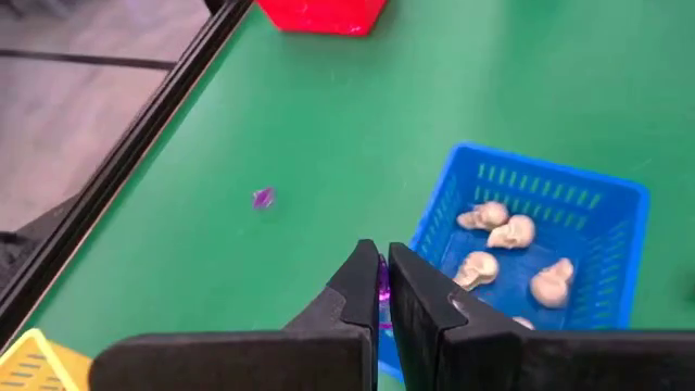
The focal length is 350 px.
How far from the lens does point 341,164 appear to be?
13.11 inches

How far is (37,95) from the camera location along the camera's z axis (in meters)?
2.042

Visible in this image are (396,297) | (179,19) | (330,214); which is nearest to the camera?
(396,297)

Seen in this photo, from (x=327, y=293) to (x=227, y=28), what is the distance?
0.505m

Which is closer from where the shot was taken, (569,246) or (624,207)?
(624,207)

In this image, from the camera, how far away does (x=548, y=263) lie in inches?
9.72

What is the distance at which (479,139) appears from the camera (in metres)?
0.315

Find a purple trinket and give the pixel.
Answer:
(382, 293)

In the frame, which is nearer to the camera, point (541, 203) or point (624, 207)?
point (624, 207)

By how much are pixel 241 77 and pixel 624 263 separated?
0.413 m

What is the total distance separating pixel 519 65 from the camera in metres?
0.342

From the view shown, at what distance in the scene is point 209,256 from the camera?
308 mm

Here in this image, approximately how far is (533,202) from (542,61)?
0.173 m

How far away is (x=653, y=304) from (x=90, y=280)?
443 mm

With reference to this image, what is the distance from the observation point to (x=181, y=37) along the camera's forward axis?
2.003 metres

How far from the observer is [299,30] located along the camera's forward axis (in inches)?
17.53

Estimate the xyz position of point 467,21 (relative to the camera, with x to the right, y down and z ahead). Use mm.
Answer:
(128, -195, 384)

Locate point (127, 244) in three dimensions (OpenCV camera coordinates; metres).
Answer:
(-0.213, 0.044, 0.332)
